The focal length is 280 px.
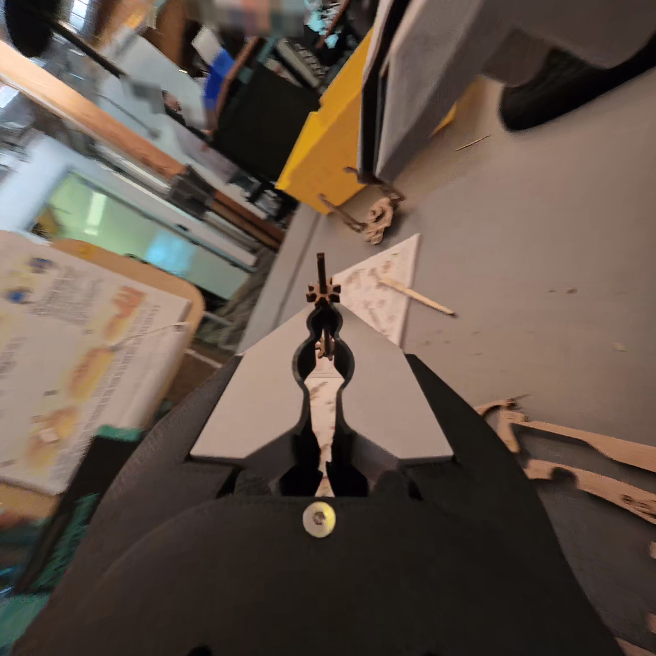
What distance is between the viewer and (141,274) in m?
0.421

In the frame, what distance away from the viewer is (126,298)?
0.406 meters

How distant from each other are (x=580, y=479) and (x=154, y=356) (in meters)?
0.451

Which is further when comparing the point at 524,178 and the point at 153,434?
the point at 524,178

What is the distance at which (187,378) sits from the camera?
2585 millimetres

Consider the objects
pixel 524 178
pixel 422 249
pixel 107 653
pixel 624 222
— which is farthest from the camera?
pixel 422 249

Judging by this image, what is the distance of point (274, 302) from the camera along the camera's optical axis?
565 millimetres

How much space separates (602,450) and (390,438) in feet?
0.367

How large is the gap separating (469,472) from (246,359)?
7.1cm

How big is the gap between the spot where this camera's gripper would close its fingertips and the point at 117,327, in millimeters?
385

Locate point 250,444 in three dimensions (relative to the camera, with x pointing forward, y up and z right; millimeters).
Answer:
(67, -28, -19)

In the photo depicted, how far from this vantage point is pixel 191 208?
2.337 meters

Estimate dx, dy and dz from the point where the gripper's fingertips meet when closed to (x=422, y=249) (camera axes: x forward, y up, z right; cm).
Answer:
(11.7, 6.3, 9.3)

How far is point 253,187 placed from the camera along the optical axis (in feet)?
7.483

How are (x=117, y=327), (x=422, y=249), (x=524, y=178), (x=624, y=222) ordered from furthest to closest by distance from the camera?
(x=117, y=327) → (x=422, y=249) → (x=524, y=178) → (x=624, y=222)

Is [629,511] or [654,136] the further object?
[654,136]

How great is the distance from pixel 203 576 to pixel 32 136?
16.025ft

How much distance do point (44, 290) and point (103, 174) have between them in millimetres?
4312

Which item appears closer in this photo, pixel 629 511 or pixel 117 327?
pixel 629 511

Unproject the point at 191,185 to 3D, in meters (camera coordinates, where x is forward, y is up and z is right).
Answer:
(2.350, 1.218, -1.163)

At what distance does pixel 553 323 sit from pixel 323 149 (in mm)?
373

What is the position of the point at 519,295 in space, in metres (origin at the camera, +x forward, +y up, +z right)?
(0.176, 0.021, 0.122)

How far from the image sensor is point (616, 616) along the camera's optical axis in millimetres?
98

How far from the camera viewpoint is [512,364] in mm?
162

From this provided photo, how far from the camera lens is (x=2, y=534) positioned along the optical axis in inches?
123.83

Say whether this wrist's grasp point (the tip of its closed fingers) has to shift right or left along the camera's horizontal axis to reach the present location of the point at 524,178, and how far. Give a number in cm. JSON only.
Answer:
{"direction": "right", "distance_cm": 15.2}

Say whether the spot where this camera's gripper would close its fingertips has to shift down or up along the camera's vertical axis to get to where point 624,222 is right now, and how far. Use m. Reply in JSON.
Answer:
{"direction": "up", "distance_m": 0.043}
